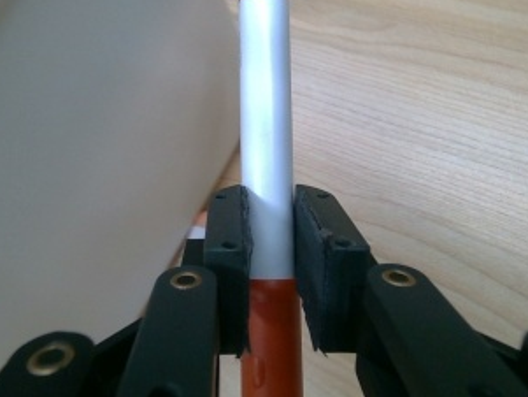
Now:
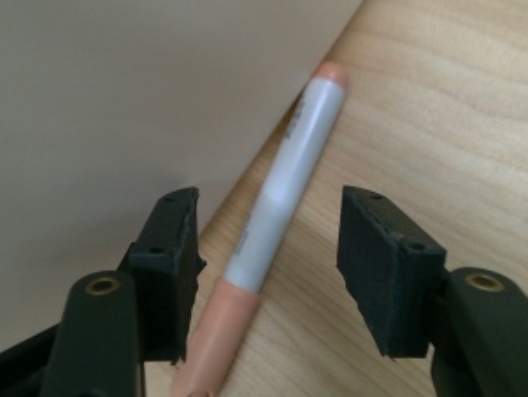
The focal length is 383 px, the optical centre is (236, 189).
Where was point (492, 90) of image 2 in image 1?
hidden
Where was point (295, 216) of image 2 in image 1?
hidden
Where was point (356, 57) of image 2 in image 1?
hidden
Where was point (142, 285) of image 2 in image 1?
on the gripper
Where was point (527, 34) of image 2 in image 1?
[342, 179]
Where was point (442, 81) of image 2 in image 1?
hidden
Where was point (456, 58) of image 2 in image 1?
hidden
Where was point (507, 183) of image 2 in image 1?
hidden
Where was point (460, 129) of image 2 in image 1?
hidden
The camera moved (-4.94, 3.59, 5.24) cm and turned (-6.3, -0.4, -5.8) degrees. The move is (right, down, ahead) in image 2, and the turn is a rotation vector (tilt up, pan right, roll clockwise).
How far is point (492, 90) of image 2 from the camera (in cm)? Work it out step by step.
Match in image 1: hidden, so can't triangulate
Depth by eye ~ 13.5 cm
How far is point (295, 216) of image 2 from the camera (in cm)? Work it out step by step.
Match in image 1: hidden, so can't triangulate
Depth by eye ~ 14.3 cm
